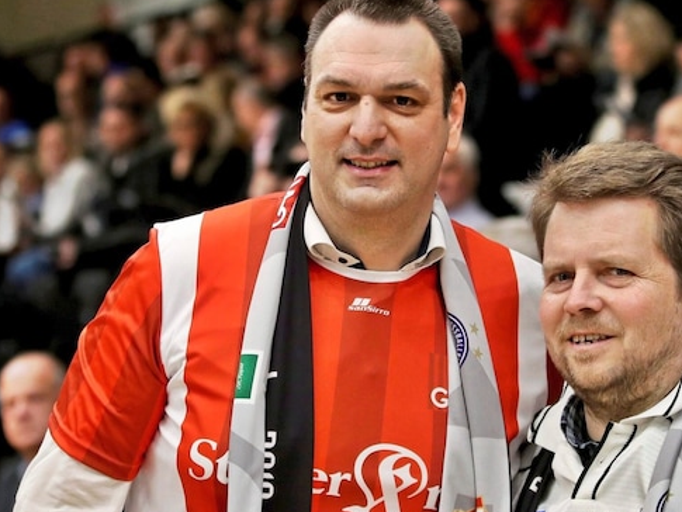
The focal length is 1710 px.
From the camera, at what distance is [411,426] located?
3.03 m

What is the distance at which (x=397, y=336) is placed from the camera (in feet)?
10.1

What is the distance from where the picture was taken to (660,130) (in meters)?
6.80

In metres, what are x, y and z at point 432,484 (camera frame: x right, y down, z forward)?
(0.16, 0.40, 2.99)

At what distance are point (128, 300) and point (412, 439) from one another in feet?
1.85

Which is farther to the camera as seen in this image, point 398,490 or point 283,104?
point 283,104

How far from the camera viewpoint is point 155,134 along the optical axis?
1147 cm

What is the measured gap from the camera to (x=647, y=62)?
8.32 metres

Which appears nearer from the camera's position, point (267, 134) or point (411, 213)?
point (411, 213)

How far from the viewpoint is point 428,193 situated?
3.12 metres

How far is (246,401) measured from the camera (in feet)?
9.78

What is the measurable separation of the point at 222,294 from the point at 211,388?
0.59 ft

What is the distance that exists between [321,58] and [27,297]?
246 inches

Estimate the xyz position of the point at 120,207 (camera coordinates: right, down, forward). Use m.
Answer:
(-1.22, -0.27, 9.44)

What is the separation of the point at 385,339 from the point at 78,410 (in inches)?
22.2

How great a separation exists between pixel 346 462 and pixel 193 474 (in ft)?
0.88

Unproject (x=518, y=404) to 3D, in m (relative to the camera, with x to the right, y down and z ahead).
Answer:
(0.33, 0.27, 3.16)

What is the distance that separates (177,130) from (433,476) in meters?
6.77

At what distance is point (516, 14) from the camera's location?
413 inches

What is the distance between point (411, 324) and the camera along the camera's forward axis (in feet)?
10.2
